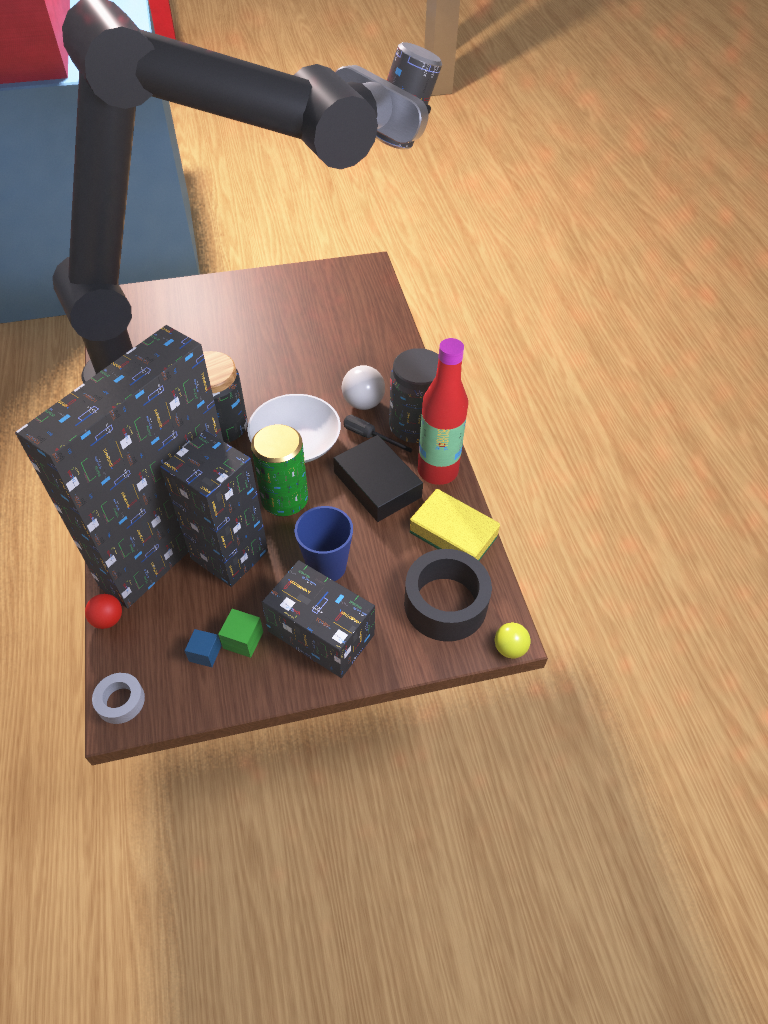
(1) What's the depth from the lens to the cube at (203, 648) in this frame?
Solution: 0.90 m
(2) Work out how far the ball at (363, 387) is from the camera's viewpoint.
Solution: 1.13 m
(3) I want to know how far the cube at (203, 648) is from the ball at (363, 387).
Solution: 0.45 m
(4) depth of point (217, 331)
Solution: 1.29 m
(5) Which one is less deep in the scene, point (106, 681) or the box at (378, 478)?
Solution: Point (106, 681)
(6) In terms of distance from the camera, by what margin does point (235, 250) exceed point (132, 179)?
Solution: 0.48 m
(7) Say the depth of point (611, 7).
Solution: 3.68 m
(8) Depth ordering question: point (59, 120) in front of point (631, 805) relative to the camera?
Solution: No
